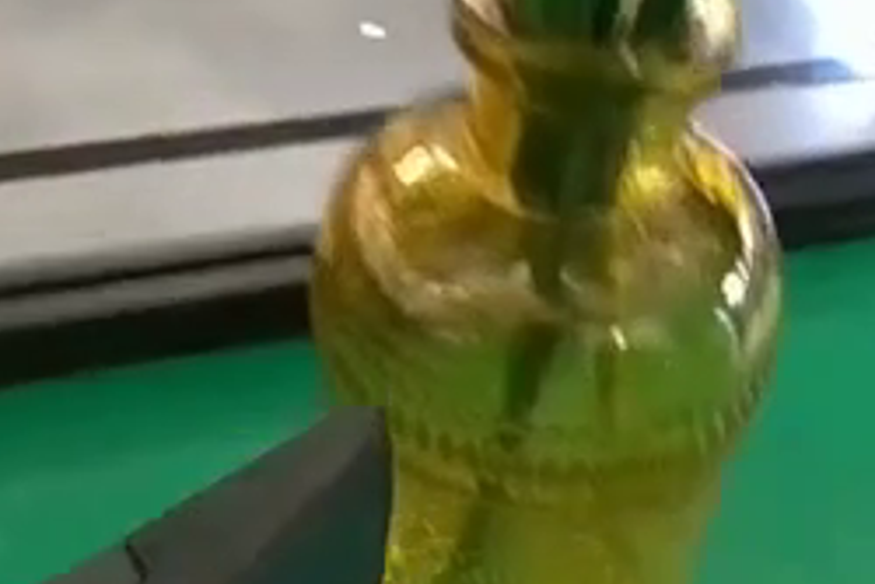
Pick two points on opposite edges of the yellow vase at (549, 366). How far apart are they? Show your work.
Real size ≈ 6.0 cm
Edges: (314, 321), (750, 405)
Size in pixels = √((750 − 314)² + (405 − 321)²) = 444 px
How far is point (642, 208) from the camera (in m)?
0.142
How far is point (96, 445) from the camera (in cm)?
23.3
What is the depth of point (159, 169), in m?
1.614
